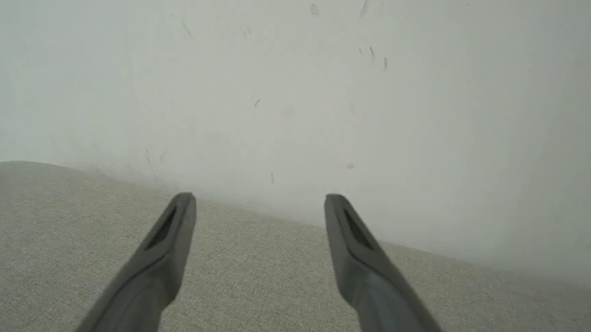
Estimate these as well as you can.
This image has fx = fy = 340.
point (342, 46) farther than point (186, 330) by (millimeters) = 149
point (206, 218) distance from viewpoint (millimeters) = 447
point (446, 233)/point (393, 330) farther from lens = point (446, 233)
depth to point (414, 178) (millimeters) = 487
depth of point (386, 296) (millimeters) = 74
